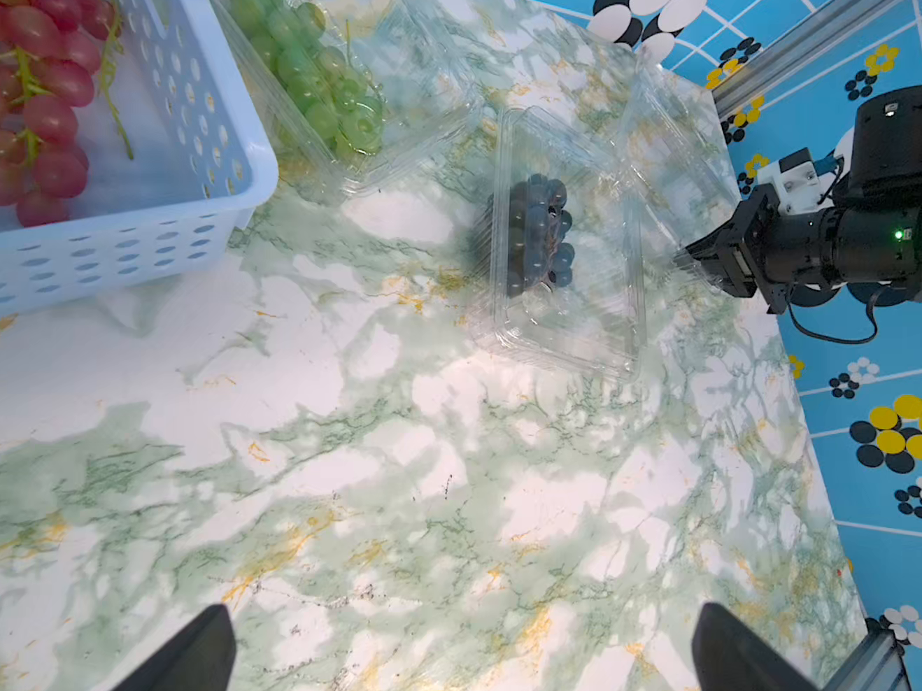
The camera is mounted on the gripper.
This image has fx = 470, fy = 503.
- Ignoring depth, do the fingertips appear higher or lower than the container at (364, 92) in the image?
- lower
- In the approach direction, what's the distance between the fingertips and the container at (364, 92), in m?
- 0.288 meters
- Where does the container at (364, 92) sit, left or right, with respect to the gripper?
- left
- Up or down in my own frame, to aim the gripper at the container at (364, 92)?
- up
